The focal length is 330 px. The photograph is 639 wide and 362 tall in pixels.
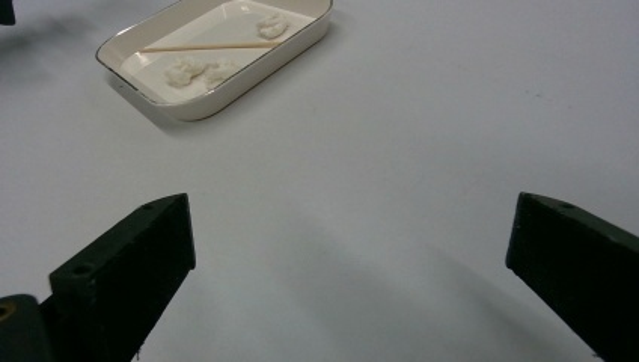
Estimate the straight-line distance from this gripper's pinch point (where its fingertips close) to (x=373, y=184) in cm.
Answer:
3.9

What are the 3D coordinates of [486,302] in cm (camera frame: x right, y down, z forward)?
(5.5, 4.0, 10.8)

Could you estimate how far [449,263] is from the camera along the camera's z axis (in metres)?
0.118

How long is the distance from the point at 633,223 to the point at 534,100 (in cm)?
7.3

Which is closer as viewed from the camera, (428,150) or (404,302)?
(404,302)

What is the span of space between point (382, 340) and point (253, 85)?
16.8 centimetres

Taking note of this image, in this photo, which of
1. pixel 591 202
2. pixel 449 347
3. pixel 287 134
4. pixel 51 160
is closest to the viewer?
pixel 449 347

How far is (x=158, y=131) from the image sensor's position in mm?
203

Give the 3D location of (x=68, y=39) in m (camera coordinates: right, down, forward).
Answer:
(-0.256, -0.144, 0.333)

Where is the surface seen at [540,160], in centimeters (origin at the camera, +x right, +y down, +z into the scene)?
(9.5, -0.9, 13.9)

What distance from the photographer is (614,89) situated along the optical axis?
0.157 meters

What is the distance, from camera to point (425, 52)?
206 mm

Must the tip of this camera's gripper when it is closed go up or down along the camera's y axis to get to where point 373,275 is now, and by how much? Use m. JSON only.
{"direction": "down", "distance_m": 0.028}

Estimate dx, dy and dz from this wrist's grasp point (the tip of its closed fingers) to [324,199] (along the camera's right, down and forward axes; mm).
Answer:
(-6, 2, 35)

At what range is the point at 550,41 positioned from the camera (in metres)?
0.190

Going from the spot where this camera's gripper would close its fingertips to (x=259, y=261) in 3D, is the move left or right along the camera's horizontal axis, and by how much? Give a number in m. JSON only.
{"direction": "left", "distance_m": 0.033}

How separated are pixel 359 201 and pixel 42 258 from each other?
15.1 cm

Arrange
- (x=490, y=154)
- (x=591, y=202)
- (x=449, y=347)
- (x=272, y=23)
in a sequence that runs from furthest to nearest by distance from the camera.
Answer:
(x=272, y=23), (x=490, y=154), (x=591, y=202), (x=449, y=347)

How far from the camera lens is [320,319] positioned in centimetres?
11.4

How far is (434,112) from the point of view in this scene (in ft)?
0.558

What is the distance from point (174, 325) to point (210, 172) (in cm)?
7.6

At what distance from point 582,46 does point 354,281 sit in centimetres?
18.6

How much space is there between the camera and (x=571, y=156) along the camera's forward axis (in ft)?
0.453

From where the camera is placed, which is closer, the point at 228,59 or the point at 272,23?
the point at 228,59

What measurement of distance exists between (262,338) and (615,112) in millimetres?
180

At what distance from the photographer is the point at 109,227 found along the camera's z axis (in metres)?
0.158
